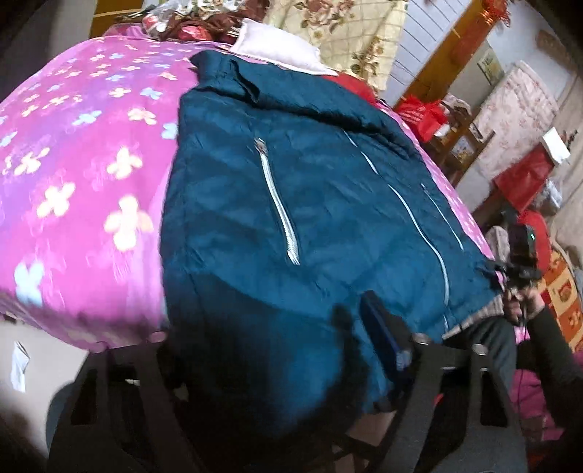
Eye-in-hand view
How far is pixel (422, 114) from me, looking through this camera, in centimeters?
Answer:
111.3cm
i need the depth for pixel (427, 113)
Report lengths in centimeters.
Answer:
108.5cm
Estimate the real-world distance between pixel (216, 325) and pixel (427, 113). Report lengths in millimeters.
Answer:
1609mm
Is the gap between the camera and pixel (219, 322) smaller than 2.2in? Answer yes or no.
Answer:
no
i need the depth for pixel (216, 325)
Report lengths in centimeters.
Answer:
9.3cm
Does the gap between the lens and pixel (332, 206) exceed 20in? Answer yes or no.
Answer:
no
